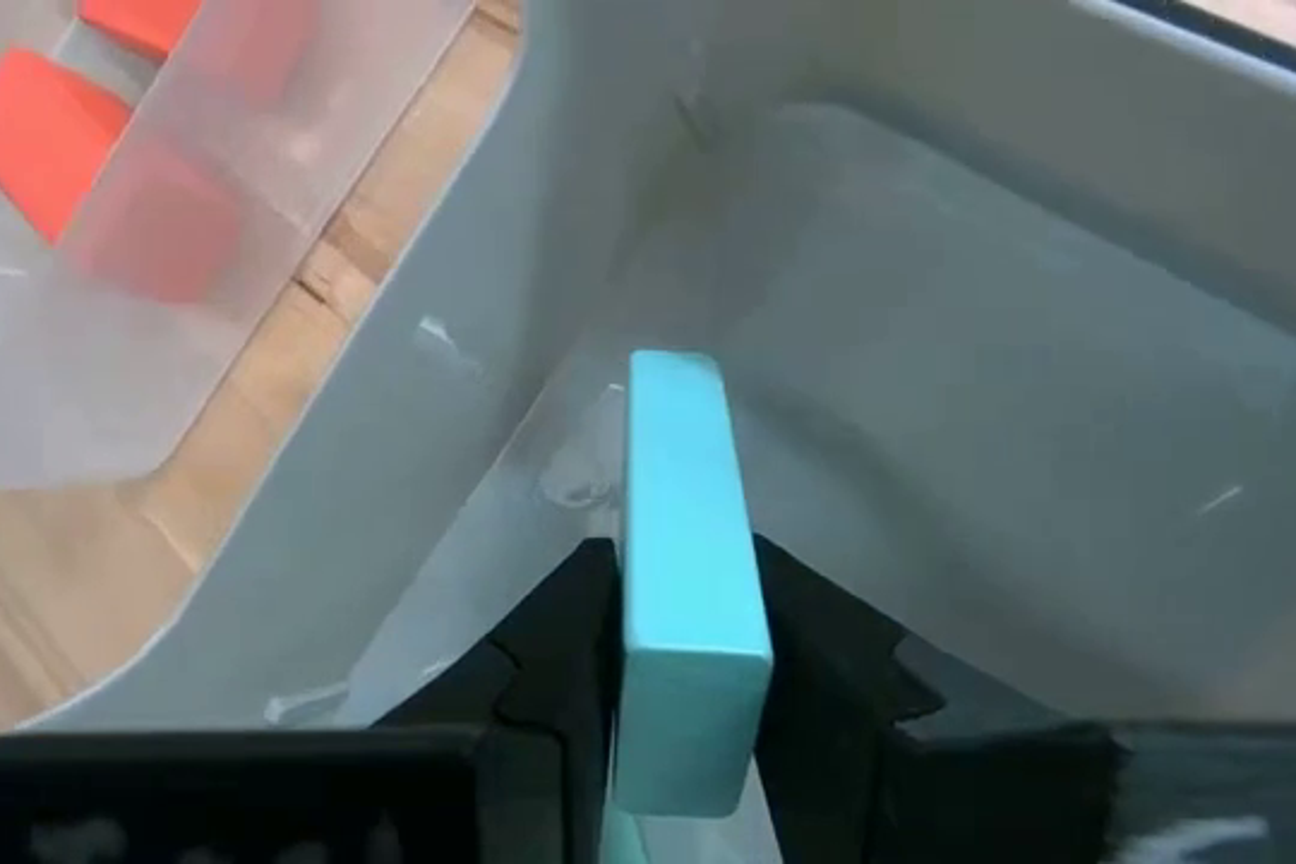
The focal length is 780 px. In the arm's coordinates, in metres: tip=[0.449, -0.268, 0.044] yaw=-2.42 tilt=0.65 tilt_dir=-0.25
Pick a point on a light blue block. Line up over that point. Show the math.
Light blue block: at (680, 565)
Spot straight below the gripper: (681, 566)
Error right in the image ≈ 0.007 m
Error up in the image ≈ 0.000 m
Image right, in the arm's axes = (cos(yaw), sin(yaw)) = (cos(-2.42), sin(-2.42)) = (-0.751, -0.661)
Image up, in the arm's axes = (-sin(yaw), cos(yaw)) = (0.661, -0.751)
Move = error right × image right + error up × image up = 0.007 × (-0.751, -0.661) + 0.000 × (0.661, -0.751) = (-0.005, -0.005) m
Target = tip + move = (0.449, -0.268) + (-0.005, -0.005) = (0.444, -0.273) m
Distance to move = √((-0.005)² + (-0.005)²) = 0.007 m
Lined up before the move (within 0.02 m)? 0.007 < 0.02, so yes
